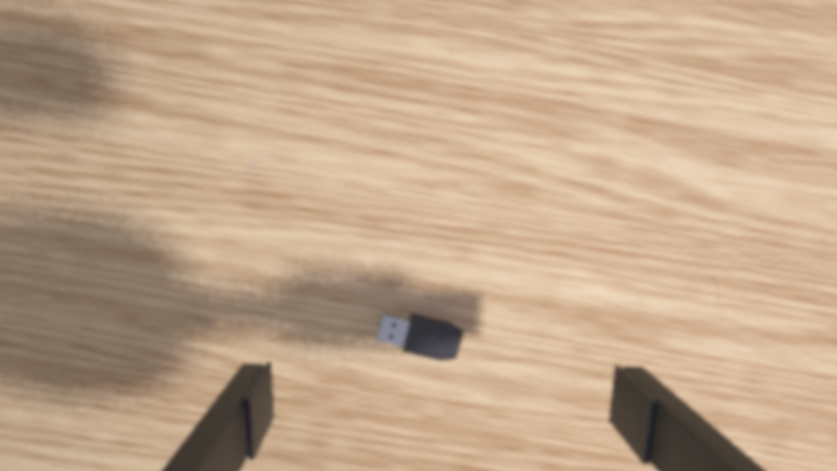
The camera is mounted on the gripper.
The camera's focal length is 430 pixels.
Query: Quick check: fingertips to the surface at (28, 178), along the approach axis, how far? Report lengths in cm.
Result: 6.4
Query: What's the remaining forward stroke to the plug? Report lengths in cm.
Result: 5.6
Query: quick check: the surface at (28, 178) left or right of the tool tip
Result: left
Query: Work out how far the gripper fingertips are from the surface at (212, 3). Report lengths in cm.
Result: 16.6
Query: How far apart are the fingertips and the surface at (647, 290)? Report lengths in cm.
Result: 11.6
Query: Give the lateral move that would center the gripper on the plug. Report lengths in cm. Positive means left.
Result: 0.2
